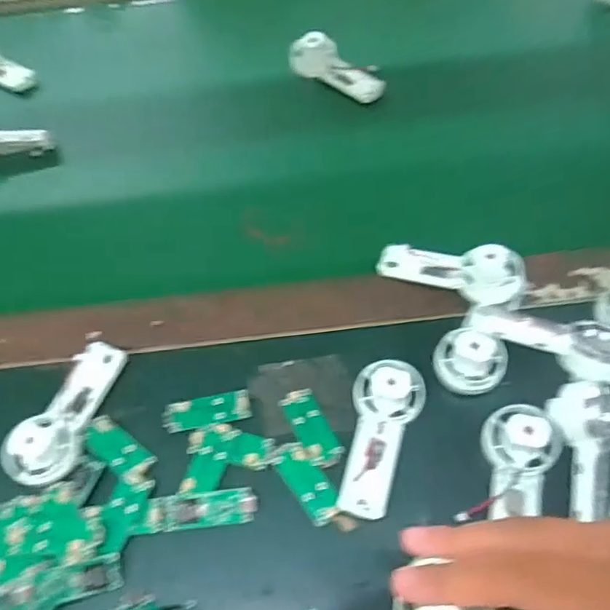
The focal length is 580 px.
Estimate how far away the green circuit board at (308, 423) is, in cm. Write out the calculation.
Endpoints: (290, 392), (332, 465)
Physical span ≈ 5.2 cm
Span in the image = √((332 - 290)² + (465 - 392)²) = 84 px
Depth = focal length · physical span / span in the image = 580 · 5.2 / 84 = 35.9 cm
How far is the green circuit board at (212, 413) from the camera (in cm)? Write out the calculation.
Endpoints: (162, 421), (250, 403)
Physical span ≈ 5.7 cm
Span in the image = √((250 - 162)² + (421 - 403)²) = 90 px
Depth = focal length · physical span / span in the image = 580 · 5.7 / 90 = 36.7 cm
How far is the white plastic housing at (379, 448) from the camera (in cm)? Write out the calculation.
Endpoints: (393, 359), (372, 520)
Physical span ≈ 9.6 cm
Span in the image = √((393 - 372)² + (520 - 359)²) = 162 px
Depth = focal length · physical span / span in the image = 580 · 9.6 / 162 = 34.4 cm
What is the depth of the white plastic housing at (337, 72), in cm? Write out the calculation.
Endpoints: (290, 45), (385, 88)
Physical span ≈ 9.4 cm
Span in the image = √((385 - 290)² + (88 - 45)²) = 104 px
Depth = focal length · physical span / span in the image = 580 · 9.4 / 104 = 52.4 cm
